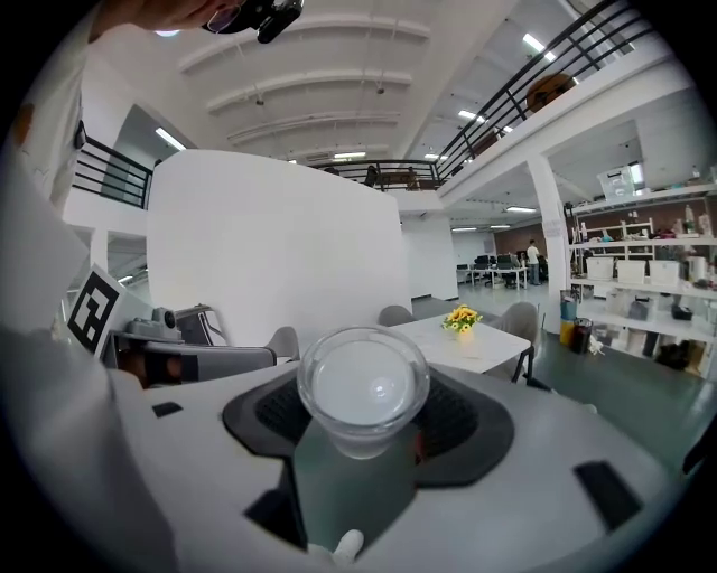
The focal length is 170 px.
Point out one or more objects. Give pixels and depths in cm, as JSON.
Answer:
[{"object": "cup", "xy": [362, 387], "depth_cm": 7.1}]

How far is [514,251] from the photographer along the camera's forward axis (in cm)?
474.6

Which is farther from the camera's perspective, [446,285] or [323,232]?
[446,285]

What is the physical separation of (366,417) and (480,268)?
6605 millimetres

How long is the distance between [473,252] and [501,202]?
2.284m

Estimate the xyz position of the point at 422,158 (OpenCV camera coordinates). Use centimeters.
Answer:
(230.6, -473.9, 533.4)

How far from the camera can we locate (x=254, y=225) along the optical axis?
1.760 meters

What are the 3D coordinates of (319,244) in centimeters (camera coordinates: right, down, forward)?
(-47.7, -45.1, 187.9)

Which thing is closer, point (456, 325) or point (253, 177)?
point (456, 325)

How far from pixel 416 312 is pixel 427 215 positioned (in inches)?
113.20

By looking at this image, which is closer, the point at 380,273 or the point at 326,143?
the point at 380,273

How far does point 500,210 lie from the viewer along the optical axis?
368.9cm

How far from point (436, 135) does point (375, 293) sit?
245.41 inches

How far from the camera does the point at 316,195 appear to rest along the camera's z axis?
1.838m

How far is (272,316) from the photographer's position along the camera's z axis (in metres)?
1.863

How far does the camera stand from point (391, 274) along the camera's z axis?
2022mm

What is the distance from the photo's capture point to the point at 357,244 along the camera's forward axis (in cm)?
194.0

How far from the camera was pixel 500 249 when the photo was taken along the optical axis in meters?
5.407
